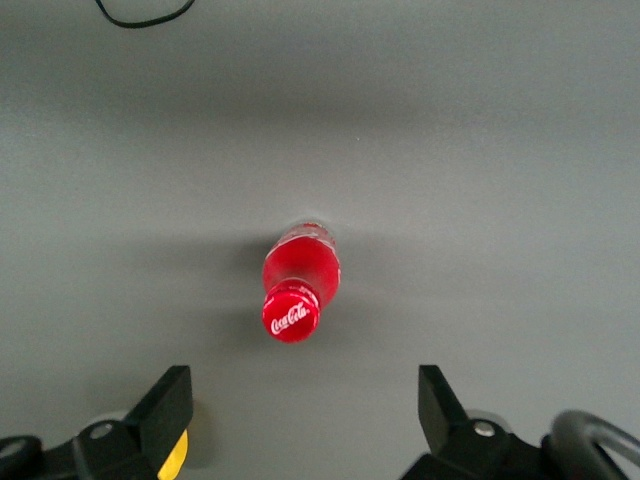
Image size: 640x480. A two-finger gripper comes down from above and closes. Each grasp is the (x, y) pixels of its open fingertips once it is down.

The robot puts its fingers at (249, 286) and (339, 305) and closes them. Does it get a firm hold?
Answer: Yes

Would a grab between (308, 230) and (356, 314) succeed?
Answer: No

